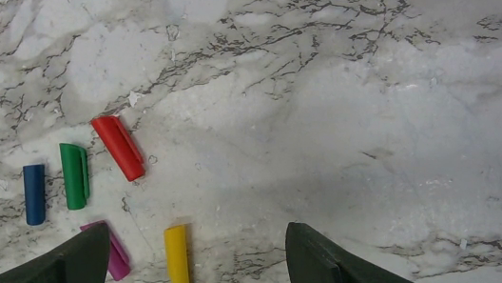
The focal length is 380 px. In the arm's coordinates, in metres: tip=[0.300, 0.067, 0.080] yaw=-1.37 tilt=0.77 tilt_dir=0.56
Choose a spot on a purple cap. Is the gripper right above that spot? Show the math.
Purple cap: at (119, 268)
Going straight down, the gripper lands at: (238, 197)
Gap right in the image: about -0.075 m
Gap up in the image: about -0.049 m
Image right, in the arm's axes = (cos(yaw), sin(yaw)) = (cos(-1.37), sin(-1.37)) = (0.199, -0.980)
Image up, in the arm's axes = (-sin(yaw), cos(yaw)) = (0.980, 0.199)
Move = gap right * image right + gap up * image up = -0.075 * (0.199, -0.980) + (-0.049) * (0.980, 0.199) = (-0.063, 0.064) m
New position = tip + move = (0.300, 0.067) + (-0.063, 0.064) = (0.237, 0.131) m
Length of the move = sqrt((-0.063)^2 + 0.064^2) = 0.090 m
Lined up (within 0.02 m)? 0.090 >= 0.02, so no
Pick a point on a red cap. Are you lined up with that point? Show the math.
Red cap: at (110, 130)
Going straight down, the gripper lands at: (238, 197)
Gap right in the image: about -0.073 m
Gap up in the image: about 0.037 m
Image right, in the arm's axes = (cos(yaw), sin(yaw)) = (cos(-1.37), sin(-1.37)) = (0.199, -0.980)
Image up, in the arm's axes = (-sin(yaw), cos(yaw)) = (0.980, 0.199)
Move = gap right * image right + gap up * image up = -0.073 * (0.199, -0.980) + 0.037 * (0.980, 0.199) = (0.022, 0.079) m
New position = tip + move = (0.300, 0.067) + (0.022, 0.079) = (0.322, 0.146) m
Length of the move = sqrt(0.022^2 + 0.079^2) = 0.082 m
Lined up (within 0.02 m)? 0.082 >= 0.02, so no
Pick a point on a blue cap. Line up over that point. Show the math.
Blue cap: at (34, 171)
Going straight down, the gripper lands at: (238, 197)
Gap right in the image: about -0.133 m
Gap up in the image: about 0.011 m
Image right, in the arm's axes = (cos(yaw), sin(yaw)) = (cos(-1.37), sin(-1.37)) = (0.199, -0.980)
Image up, in the arm's axes = (-sin(yaw), cos(yaw)) = (0.980, 0.199)
Move = gap right * image right + gap up * image up = -0.133 * (0.199, -0.980) + 0.011 * (0.980, 0.199) = (-0.016, 0.133) m
New position = tip + move = (0.300, 0.067) + (-0.016, 0.133) = (0.284, 0.200) m
Length of the move = sqrt((-0.016)^2 + 0.133^2) = 0.134 m
Lined up already (within 0.02 m)? 0.134 >= 0.02, so no
